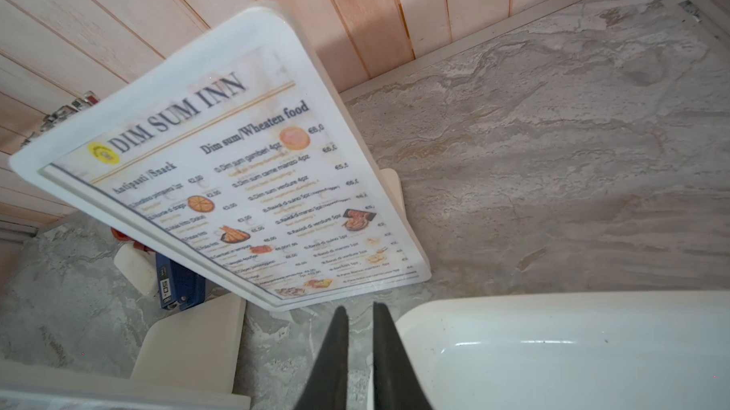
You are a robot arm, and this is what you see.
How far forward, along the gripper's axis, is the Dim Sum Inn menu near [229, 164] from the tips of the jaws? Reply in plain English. Only counting the approach direction, the Dim Sum Inn menu near [229, 164] is forward of the fingertip plane by 0.066 metres.
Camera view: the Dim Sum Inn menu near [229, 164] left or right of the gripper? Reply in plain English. To bring the tool in line with the Dim Sum Inn menu near [229, 164], nudge it left.
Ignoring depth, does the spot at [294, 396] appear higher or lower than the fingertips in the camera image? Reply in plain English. In the camera image, the spot at [294, 396] appears lower than the fingertips.
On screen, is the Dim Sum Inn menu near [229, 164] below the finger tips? No.
